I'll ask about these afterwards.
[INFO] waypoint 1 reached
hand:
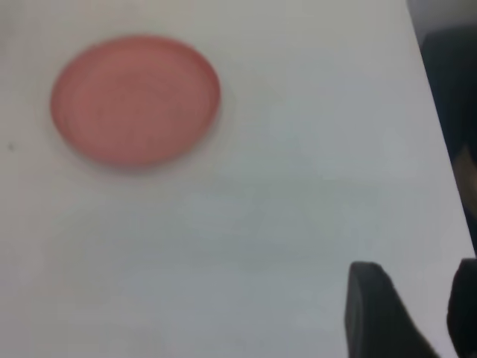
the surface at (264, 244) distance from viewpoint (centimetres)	48.0
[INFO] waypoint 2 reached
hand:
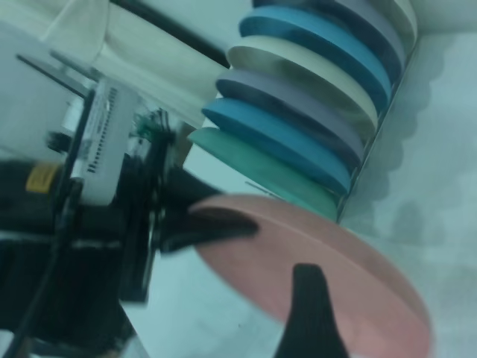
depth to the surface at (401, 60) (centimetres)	49.4
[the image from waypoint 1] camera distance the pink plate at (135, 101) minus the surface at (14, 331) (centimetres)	14.8
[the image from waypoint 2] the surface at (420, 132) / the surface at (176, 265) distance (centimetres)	48.9
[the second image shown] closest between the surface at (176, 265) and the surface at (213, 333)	surface at (213, 333)
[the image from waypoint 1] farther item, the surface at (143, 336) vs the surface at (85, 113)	surface at (85, 113)
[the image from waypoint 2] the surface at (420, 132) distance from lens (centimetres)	50.3
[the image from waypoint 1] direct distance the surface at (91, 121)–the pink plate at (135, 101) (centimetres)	6.0
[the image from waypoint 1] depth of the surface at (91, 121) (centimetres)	55.5
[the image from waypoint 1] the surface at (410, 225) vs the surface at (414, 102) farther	surface at (414, 102)
